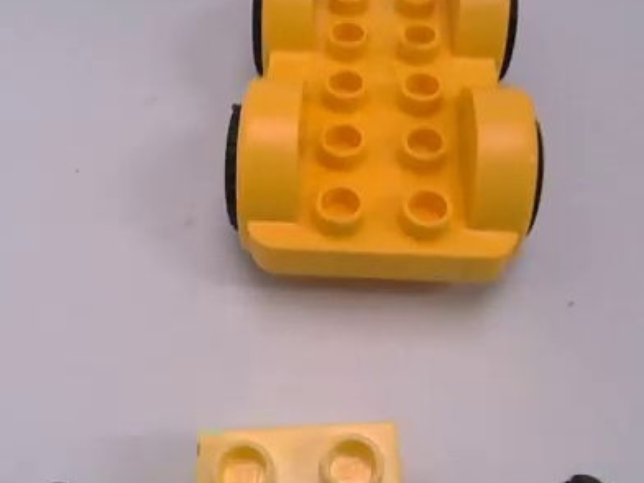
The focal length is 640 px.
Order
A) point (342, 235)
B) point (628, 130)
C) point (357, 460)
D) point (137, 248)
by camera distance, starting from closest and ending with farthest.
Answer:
1. point (357, 460)
2. point (342, 235)
3. point (137, 248)
4. point (628, 130)

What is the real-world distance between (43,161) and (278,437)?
0.098m

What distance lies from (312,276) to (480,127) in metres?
0.047

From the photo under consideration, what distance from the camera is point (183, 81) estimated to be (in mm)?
173

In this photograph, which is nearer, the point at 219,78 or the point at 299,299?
the point at 299,299

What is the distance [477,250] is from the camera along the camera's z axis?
0.119 m

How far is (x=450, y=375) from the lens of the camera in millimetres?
126

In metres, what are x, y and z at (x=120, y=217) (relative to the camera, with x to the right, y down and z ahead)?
(-0.046, -0.005, 0.148)

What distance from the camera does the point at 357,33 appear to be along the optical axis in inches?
5.76

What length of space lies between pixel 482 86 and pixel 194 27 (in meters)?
0.088

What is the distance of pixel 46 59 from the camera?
6.99 inches

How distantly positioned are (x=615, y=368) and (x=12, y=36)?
0.177 metres

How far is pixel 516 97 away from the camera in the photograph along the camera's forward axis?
0.124m

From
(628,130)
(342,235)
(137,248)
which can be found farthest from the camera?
(628,130)

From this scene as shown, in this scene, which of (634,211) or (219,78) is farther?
(219,78)

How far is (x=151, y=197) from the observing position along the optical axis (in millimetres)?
151

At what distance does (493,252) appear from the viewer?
0.119 m

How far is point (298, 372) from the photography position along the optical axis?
0.126 m

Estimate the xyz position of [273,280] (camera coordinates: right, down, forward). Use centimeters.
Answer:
(-1.0, 0.8, 13.8)

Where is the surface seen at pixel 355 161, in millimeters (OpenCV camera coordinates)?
(7, -15, 127)

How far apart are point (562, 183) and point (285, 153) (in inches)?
2.86

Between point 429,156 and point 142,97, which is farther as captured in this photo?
point 142,97

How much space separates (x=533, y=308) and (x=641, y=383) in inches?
1.00
